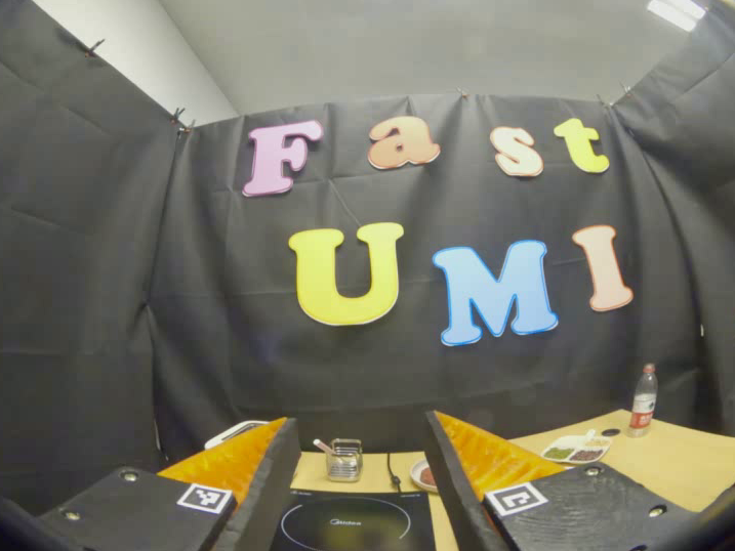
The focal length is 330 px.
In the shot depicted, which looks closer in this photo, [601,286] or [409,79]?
[601,286]

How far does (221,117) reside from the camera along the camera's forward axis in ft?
7.459

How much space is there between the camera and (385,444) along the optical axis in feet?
2.849

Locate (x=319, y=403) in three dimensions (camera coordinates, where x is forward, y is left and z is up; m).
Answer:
(0.907, 0.142, -0.436)

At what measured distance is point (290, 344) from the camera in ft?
3.112

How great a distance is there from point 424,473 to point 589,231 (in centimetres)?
101.8

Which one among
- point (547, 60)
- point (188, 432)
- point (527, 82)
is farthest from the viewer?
point (527, 82)

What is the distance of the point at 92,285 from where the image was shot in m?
0.712

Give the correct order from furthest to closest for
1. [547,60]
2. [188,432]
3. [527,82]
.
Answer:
[527,82], [547,60], [188,432]

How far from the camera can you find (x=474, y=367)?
905mm

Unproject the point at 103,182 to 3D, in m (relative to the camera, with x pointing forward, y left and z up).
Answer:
(0.779, 0.875, 0.330)

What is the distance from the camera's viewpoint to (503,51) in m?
1.877

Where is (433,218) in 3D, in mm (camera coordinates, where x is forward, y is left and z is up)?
(1018, -211, 205)

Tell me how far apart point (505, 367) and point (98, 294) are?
4.078 ft

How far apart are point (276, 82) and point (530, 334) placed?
9.335 ft

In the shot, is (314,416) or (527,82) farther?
(527,82)

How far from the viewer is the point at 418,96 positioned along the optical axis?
1204mm

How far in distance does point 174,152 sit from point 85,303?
89.0 cm

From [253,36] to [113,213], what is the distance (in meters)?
2.104

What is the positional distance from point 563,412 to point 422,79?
2.800m

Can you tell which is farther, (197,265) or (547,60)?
(547,60)

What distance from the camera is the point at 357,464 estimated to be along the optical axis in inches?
27.01

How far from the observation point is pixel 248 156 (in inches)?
45.05
